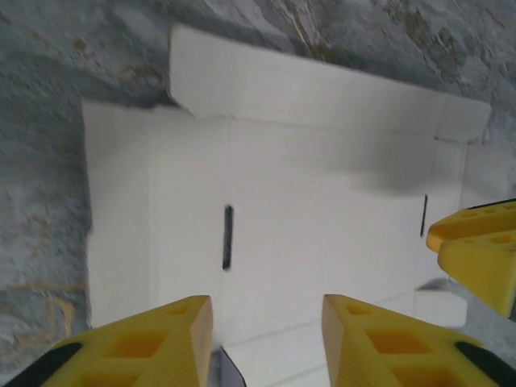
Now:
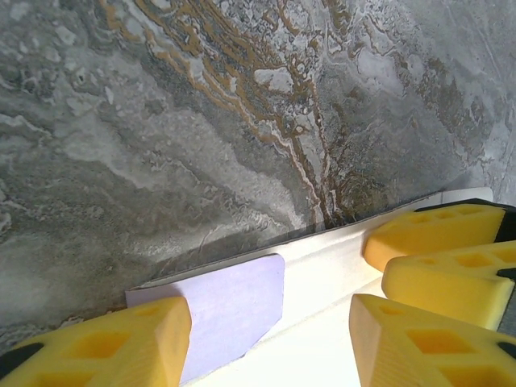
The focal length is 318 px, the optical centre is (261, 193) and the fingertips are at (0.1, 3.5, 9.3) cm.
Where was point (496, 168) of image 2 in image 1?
[477, 95]
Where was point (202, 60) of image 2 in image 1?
out of view
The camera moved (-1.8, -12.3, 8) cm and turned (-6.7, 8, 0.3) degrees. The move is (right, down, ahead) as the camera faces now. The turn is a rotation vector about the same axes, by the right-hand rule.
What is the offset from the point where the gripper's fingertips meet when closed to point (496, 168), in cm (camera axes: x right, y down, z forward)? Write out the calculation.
Same point in image 1: (477, 95)
Lens distortion: small
Without the rotation = (477, 95) rotated by (6.7, -8, -0.3) degrees = (424, 61)
Shift in y = 61 - 168 = -107 px
Pixels from centre = 61 - 193 = -132 px
Depth = (focal length * move down - pixels from centre * move ahead) / shift = (318 * (-12.3) - (-132) * 8) / (-107) = (-3911.4 - (-1056)) / (-107) = -2855.4 / (-107) = 26.7 cm
Right of the camera: about 20.0 cm
Down from the camera: about -2.2 cm
From the fingertips = (right, down, depth) - fingertips = (20.0, -2.2, 26.7) - (0.1, 3.5, 9.3) = (19.9, -5.7, 17.4) cm
Would the fingertips close on that exact spot? no
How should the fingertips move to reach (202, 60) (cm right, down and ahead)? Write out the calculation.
Same point in image 1: out of view, so can't triangulate
Depth by eye: about 8.9 cm
Right of the camera = (x - centre x) * depth / focal length = (202 - 261) * 8.9 / 318 = -1.7 cm
Down from the camera = (y - centre y) * depth / focal length = (60 - 193) * 8.9 / 318 = -3.7 cm
From the fingertips = (right, down, depth) - fingertips = (-1.7, -3.7, 8.9) - (0.1, 3.5, 9.3) = (-1.8, -7.2, -0.4) cm
Would the fingertips close on that exact spot? no
